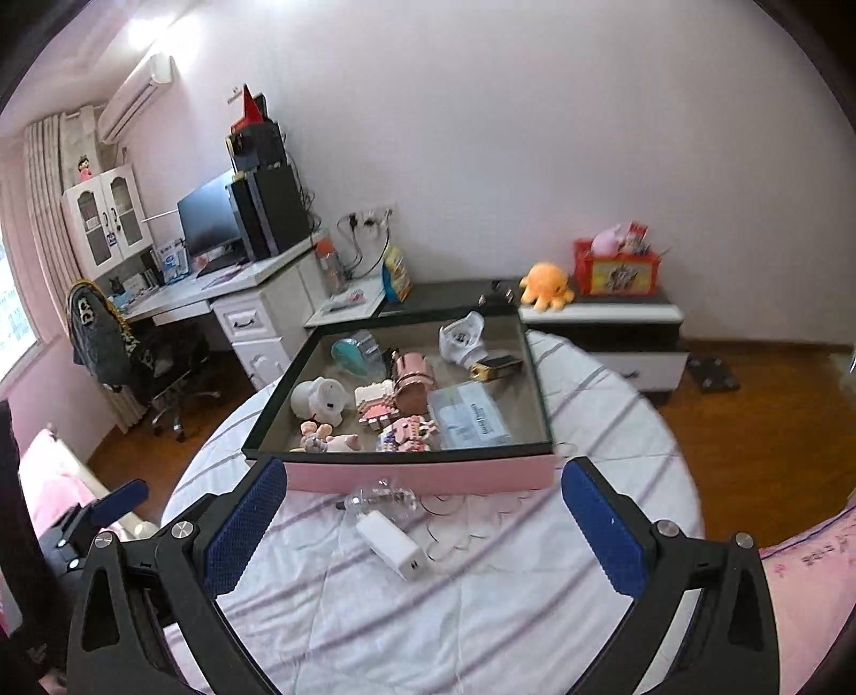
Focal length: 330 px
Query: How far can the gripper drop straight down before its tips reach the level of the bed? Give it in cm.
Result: ~14.1 centimetres
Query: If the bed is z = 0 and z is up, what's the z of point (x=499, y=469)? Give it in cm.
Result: ~3.2 centimetres
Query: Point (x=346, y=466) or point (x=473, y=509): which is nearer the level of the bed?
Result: point (x=473, y=509)
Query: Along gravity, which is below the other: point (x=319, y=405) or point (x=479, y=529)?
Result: point (x=479, y=529)
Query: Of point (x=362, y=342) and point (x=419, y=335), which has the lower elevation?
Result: point (x=419, y=335)
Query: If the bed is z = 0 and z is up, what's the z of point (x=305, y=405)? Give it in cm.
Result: ~3.1 centimetres
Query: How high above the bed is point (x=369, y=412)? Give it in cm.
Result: ~1.9 centimetres
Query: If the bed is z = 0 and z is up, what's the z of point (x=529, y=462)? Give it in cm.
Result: ~3.7 centimetres
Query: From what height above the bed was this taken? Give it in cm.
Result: ~24.6 centimetres
